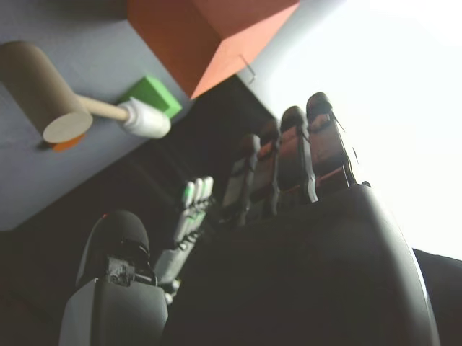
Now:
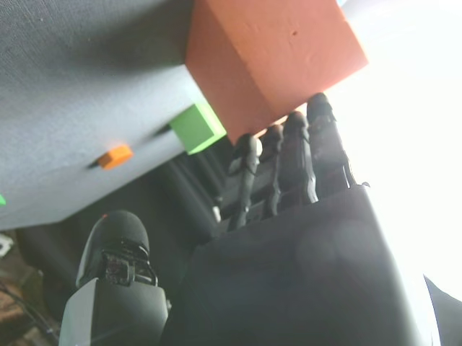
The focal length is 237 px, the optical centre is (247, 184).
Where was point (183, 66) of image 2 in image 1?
[126, 22]
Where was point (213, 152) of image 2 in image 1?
[173, 141]
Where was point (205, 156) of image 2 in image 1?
[165, 146]
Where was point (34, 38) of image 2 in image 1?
out of view
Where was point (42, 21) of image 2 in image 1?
out of view
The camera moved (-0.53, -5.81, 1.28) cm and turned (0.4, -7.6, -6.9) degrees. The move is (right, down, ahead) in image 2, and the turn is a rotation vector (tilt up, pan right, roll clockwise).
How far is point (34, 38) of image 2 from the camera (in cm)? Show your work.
Match in image 1: out of view, so can't triangulate
Depth by eye ≈ 11.9 cm
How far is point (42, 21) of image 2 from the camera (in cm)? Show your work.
Match in image 1: out of view, so can't triangulate
Depth by eye ≈ 11.4 cm
